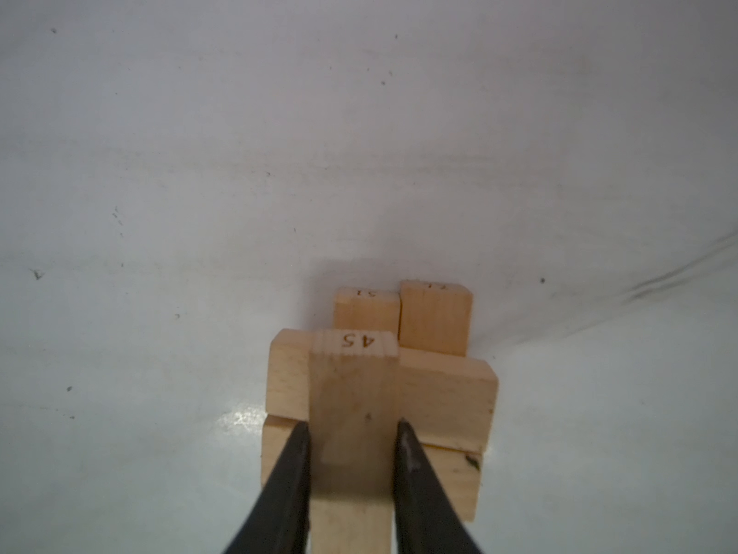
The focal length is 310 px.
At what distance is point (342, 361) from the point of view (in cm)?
8.2

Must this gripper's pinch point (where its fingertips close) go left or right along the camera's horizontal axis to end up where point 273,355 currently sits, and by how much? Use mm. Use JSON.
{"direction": "left", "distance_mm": 26}

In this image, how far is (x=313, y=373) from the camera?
0.082 m

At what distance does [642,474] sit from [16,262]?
11.15 inches

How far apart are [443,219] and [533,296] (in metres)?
0.045

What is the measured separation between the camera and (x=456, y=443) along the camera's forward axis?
0.106m

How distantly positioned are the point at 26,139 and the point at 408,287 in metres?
0.172

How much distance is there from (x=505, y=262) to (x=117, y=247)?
0.162 metres

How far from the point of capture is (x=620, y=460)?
135 mm

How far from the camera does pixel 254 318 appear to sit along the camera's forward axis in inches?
5.17

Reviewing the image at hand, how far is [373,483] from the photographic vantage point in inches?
3.40

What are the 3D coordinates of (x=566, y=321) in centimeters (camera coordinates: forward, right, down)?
(12.6, 7.6, 1.6)

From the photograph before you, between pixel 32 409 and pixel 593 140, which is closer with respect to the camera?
pixel 593 140

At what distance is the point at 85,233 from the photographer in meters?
0.128

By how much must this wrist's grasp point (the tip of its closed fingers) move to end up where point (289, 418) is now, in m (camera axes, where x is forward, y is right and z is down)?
(0.013, -0.021, 0.000)

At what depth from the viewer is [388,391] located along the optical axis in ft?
0.276

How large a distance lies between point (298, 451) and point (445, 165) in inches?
4.00

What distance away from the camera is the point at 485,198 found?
0.393 ft

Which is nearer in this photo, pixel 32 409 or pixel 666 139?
pixel 666 139

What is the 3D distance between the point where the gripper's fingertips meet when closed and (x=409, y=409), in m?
0.022

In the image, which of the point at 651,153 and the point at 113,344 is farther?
the point at 113,344

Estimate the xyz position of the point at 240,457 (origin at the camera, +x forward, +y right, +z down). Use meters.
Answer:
(0.144, -0.060, 0.078)

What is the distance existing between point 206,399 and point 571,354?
0.512 feet

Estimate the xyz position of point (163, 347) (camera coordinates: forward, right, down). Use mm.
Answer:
(136, -93, 30)

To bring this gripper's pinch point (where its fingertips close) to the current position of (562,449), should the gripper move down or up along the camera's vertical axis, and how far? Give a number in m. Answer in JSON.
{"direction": "down", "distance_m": 0.020}
